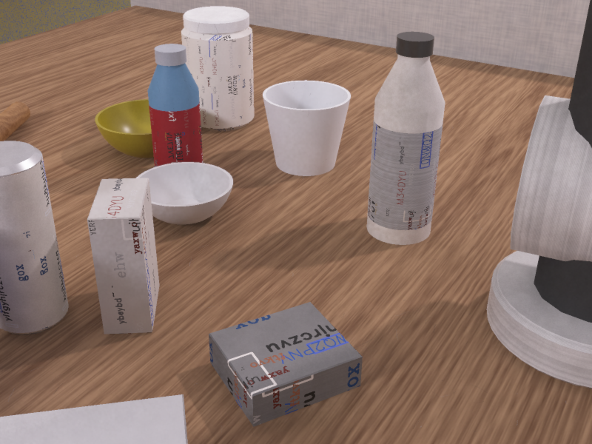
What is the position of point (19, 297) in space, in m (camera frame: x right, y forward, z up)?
(-0.194, 0.515, -0.053)

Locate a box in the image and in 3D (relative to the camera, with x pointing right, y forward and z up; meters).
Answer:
(284, 362), at (-0.007, 0.471, -0.090)

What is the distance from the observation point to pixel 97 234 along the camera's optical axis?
49.5 centimetres

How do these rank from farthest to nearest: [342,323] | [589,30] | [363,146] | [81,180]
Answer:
[363,146]
[81,180]
[342,323]
[589,30]

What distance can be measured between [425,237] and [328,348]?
0.212 meters

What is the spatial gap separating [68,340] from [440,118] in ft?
1.118

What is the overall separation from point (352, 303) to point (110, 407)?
0.788ft

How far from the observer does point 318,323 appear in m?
0.507

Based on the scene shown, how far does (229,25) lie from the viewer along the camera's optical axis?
817 mm

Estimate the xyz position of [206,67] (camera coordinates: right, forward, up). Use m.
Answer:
(-0.102, 0.834, 0.176)

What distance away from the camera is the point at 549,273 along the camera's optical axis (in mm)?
509

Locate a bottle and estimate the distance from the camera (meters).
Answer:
(405, 145), 0.605 meters

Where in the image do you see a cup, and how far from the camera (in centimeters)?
[303,129], 73.7 centimeters

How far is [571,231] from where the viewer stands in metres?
0.463

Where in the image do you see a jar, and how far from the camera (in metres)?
(220, 65), 0.832 metres

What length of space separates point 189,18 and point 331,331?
18.43 inches

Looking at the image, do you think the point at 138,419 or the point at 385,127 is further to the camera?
the point at 385,127

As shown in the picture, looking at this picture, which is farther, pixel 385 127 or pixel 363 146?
pixel 363 146

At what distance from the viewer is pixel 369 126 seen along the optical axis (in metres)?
0.895

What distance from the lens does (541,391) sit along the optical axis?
488 mm

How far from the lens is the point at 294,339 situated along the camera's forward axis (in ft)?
1.614
